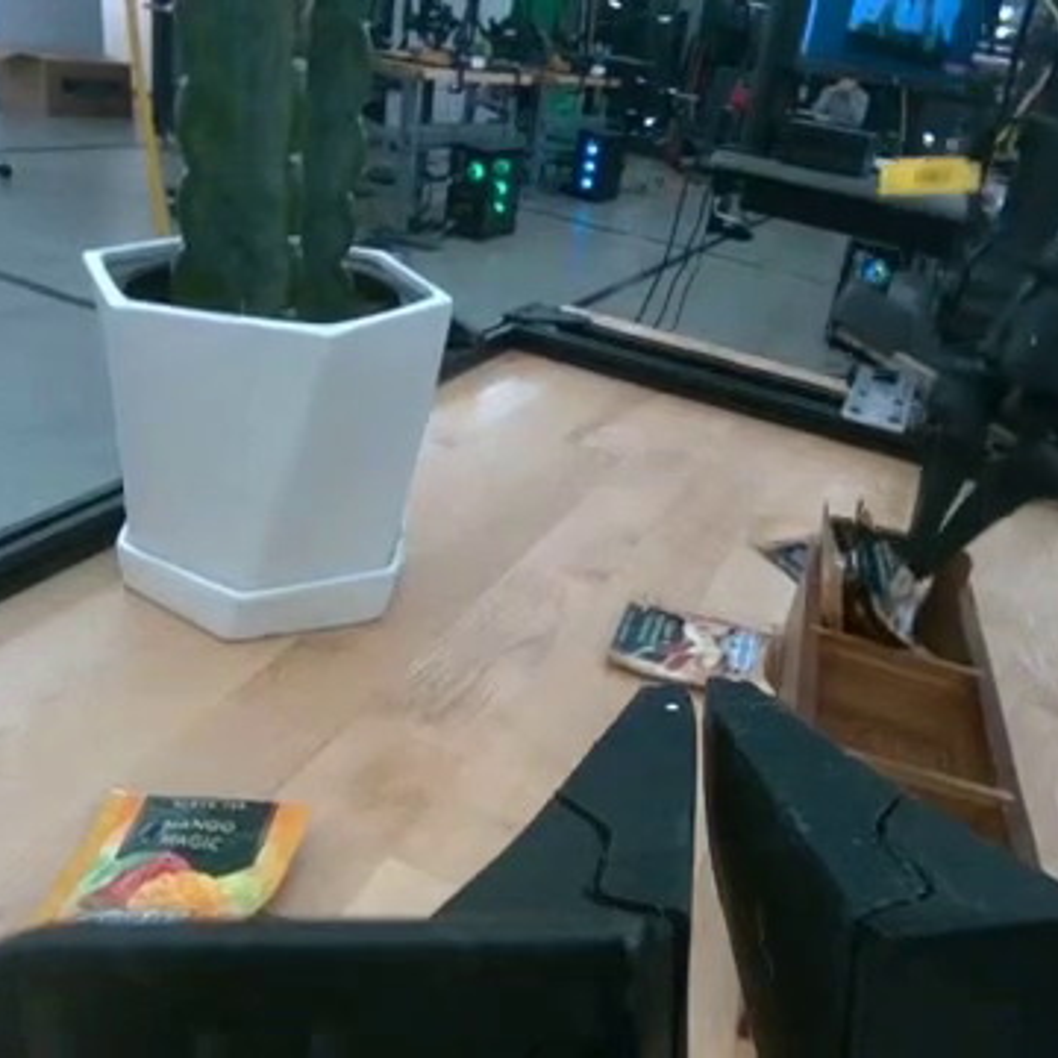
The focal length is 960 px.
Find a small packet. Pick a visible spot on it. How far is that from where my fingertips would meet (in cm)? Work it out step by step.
Where the fingertips would meet: pixel (690, 705), depth ≈ 11.0 cm
Small packet: pixel (186, 856), depth ≈ 28.4 cm
Forward = object depth - fingertip depth = 28.4 - 11.0 = 17.4 cm
Right of the fingertips ≈ -13.5 cm
Down from the fingertips ≈ 7.6 cm
Distance = √(forward² + right² + down²) = √(17.4² + (-13.5)² + 7.6²) = 23.3 cm
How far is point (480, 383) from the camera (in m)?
0.72
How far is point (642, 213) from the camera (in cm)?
450.2
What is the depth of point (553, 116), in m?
3.85
